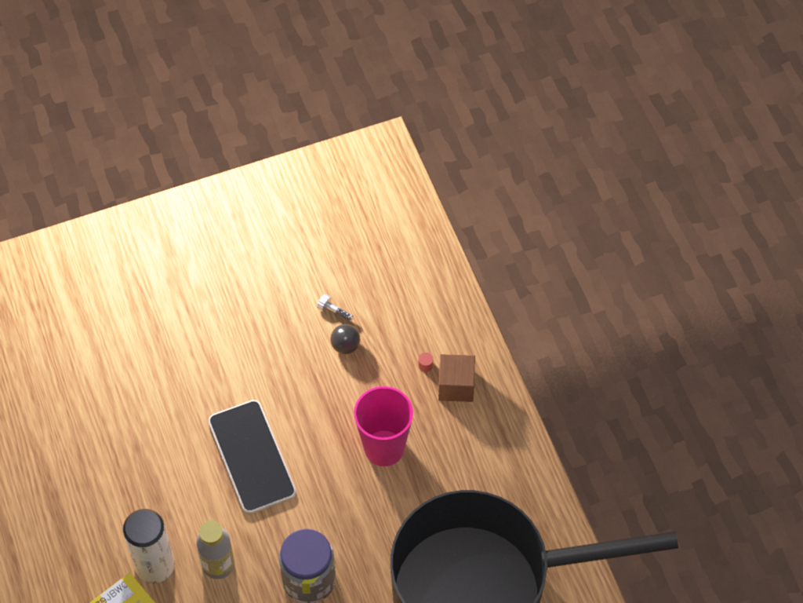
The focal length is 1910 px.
* **depth to the ball near (x=345, y=339) (m):** 2.67
* **distance the ball near (x=345, y=339) to the phone near (x=252, y=457) (m):** 0.21
* **the bottle near (x=215, y=550)–the bolt near (x=328, y=305) distance (m):** 0.43
* **distance from camera to the bolt near (x=328, y=305) (m):** 2.72
* **the phone near (x=252, y=457) distance from viewpoint (m):** 2.62
* **the point at (x=425, y=571) depth value (m):** 2.54
* **range the point at (x=342, y=341) to the point at (x=597, y=522) (m):** 0.90
